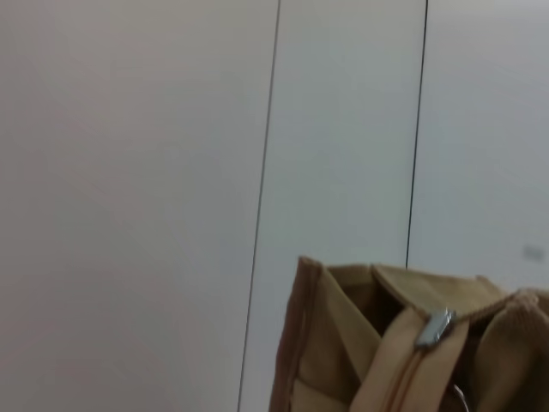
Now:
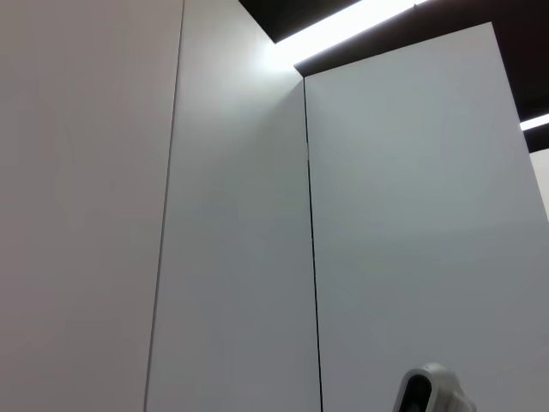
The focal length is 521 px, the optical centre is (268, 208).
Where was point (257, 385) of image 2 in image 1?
[358, 148]
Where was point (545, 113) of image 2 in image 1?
out of view
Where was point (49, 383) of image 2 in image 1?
[192, 115]
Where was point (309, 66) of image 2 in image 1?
out of view
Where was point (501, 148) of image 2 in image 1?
out of view
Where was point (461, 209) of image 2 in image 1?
out of view
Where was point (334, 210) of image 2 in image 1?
out of view
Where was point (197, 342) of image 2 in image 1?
[309, 102]
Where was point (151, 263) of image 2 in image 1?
[272, 20]
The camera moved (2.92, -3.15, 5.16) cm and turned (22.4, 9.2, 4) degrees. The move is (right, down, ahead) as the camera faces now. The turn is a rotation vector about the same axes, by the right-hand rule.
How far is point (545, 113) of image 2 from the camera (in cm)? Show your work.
Same point in image 1: out of view, so can't triangulate
Depth ~ 371.5 cm
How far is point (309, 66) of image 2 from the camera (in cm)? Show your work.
Same point in image 1: out of view, so can't triangulate
Depth ~ 371.6 cm
